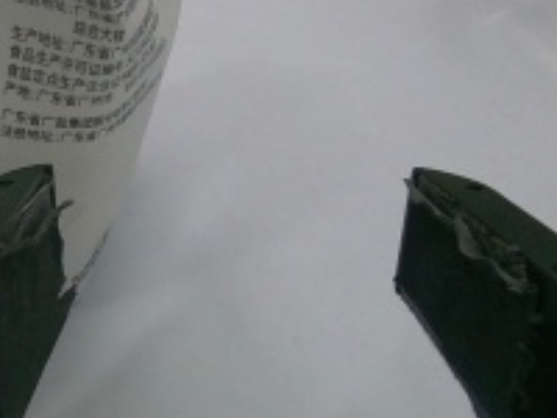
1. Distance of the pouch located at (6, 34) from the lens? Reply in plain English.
Looks like 9.1 centimetres.
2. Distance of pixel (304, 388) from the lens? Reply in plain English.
Looks like 14.6 centimetres.
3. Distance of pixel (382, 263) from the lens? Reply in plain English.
Looks like 18.1 centimetres.
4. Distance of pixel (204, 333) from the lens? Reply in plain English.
Looks like 14.6 centimetres.
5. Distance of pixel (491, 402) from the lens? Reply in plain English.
Looks like 8.7 centimetres.
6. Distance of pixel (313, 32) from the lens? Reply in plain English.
Looks like 25.4 centimetres.
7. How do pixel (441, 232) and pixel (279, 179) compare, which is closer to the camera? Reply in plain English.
Pixel (441, 232) is in front.
